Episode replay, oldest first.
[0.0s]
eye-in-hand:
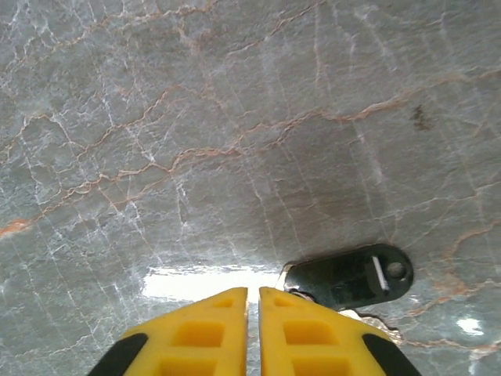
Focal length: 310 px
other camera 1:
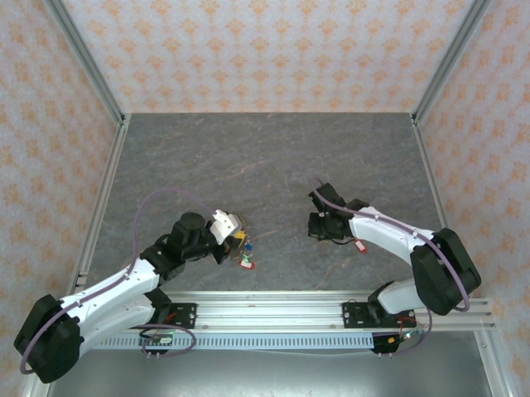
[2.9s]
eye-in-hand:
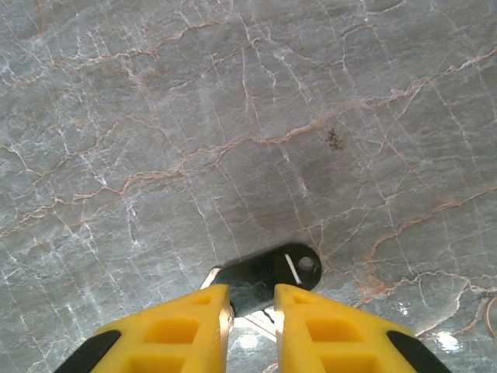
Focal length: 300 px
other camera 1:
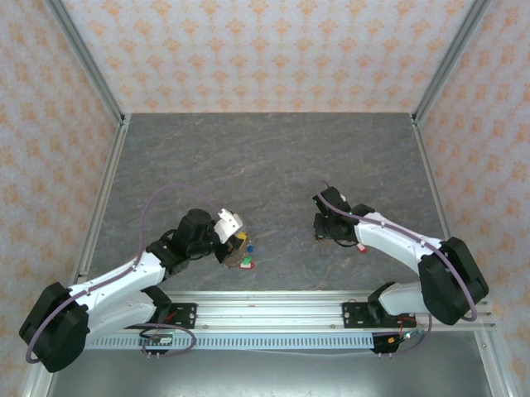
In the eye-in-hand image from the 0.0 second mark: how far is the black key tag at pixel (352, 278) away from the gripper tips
4.4 centimetres.
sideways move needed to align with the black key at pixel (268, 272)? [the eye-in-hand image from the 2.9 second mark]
Right: 0.7 centimetres.
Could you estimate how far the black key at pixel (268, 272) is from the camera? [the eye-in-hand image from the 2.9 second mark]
12.7 centimetres.
